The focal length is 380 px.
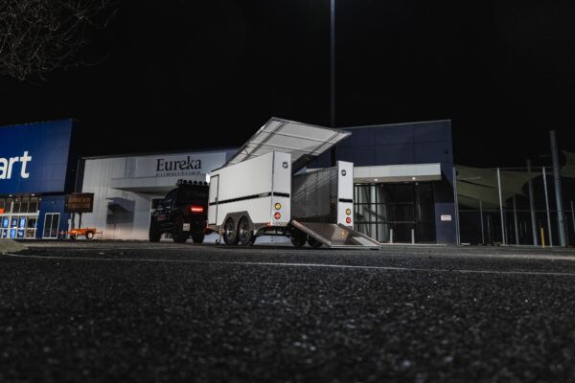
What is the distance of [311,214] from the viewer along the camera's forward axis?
39.2ft

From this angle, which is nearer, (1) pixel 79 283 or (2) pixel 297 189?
(1) pixel 79 283

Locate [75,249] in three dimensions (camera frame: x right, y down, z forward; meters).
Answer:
(-4.07, 1.11, 7.28)

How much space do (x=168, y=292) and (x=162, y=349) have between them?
3.38 ft

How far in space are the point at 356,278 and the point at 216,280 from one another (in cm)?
100

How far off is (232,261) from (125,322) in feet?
10.0

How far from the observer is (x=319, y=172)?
1184cm

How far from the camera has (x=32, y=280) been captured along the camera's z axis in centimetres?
248

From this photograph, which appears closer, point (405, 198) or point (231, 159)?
point (231, 159)

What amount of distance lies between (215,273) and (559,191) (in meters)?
21.3

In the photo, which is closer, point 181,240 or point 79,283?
point 79,283

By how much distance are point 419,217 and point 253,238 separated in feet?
46.6

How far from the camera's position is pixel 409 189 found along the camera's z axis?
23094mm

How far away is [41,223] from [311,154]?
27561 mm

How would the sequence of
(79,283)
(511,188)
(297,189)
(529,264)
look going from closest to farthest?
1. (79,283)
2. (529,264)
3. (297,189)
4. (511,188)

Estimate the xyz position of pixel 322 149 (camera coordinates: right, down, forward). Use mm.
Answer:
(1204, -1435, 13078)

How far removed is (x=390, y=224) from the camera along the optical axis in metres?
22.7

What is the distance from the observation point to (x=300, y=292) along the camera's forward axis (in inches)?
81.2

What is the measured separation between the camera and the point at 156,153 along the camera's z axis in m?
27.3

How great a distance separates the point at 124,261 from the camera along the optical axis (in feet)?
13.6

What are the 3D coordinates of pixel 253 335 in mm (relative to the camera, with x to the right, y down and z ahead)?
(-105, 445, 1171)

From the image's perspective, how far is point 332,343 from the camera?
1091 millimetres

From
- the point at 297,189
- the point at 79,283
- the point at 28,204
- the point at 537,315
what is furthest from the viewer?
the point at 28,204
